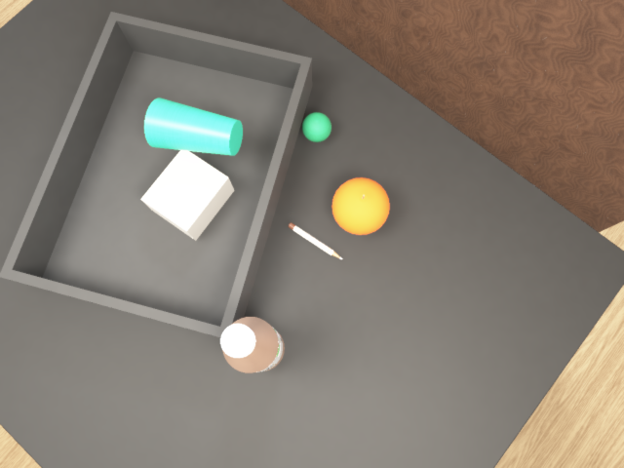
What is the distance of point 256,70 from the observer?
29.89 inches

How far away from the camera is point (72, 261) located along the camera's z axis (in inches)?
28.17

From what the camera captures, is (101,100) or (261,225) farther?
(101,100)

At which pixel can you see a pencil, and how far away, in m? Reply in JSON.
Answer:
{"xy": [313, 240], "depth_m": 0.717}

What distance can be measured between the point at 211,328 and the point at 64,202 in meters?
0.293

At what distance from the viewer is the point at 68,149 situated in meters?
0.695

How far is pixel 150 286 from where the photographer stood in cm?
70.6

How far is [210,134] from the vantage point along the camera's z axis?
0.647m

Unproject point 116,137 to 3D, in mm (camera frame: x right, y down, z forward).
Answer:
(-293, -144, 762)

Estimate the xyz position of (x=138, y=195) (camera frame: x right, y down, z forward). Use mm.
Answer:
(-252, -56, 740)

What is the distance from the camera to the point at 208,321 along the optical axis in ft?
2.277

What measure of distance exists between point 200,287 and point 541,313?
47.1 cm

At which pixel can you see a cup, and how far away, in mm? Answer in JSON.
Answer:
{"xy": [191, 129], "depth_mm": 649}

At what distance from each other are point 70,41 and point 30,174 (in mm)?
227

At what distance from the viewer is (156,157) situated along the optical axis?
0.754 metres

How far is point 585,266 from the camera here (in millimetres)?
713

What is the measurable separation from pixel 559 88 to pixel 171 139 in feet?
1.950

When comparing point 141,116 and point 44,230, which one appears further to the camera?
point 141,116

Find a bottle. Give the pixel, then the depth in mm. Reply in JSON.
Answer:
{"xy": [246, 342], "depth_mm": 463}

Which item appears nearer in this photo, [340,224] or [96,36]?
[340,224]

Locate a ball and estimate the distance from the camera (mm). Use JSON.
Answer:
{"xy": [316, 127], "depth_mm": 724}
